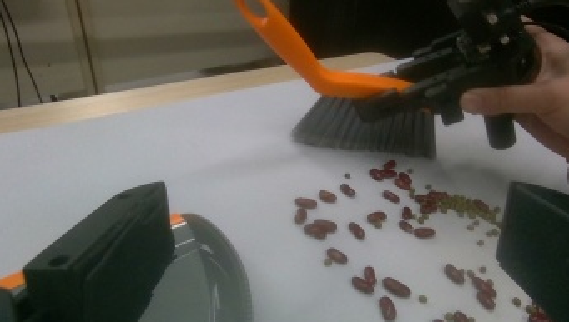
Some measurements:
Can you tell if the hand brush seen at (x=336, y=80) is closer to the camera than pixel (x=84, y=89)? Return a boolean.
True
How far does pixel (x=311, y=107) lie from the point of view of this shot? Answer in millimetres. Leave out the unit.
437
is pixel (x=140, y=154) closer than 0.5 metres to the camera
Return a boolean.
True
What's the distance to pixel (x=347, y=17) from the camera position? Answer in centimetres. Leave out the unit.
140.3
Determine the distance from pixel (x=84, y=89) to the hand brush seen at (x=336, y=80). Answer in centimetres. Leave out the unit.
132.7
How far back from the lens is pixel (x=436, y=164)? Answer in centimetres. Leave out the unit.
35.2
